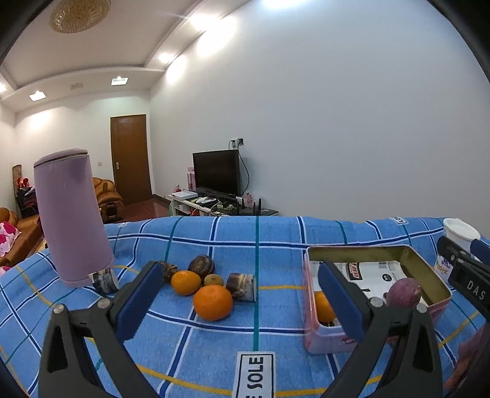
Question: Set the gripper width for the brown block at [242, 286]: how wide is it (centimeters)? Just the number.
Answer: 3.8

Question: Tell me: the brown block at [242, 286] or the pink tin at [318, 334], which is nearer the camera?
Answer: pink tin

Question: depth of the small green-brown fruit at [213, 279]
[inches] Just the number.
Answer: 9.7

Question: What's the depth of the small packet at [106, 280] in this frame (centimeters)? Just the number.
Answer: 21.4

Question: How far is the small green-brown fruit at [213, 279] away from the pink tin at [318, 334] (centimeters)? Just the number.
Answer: 15.9

